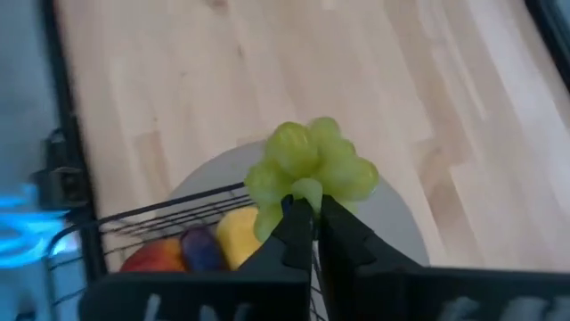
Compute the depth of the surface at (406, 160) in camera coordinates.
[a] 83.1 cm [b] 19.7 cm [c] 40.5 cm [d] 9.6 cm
c
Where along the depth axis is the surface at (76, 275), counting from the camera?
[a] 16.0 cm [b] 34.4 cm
b
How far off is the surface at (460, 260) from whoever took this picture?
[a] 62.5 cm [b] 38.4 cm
b
